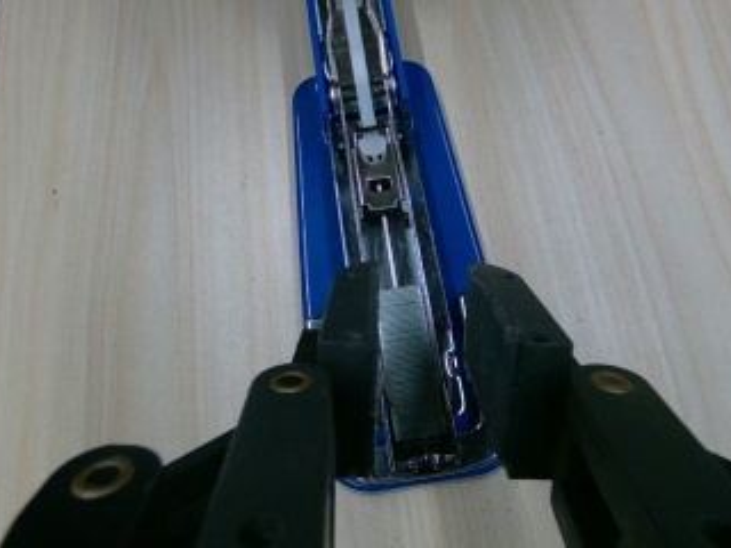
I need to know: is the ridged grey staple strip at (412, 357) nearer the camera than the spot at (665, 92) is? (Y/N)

Y

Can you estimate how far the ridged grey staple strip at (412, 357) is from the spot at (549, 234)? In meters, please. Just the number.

0.066

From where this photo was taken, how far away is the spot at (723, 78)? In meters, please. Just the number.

0.167

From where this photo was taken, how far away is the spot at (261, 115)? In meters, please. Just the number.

0.179

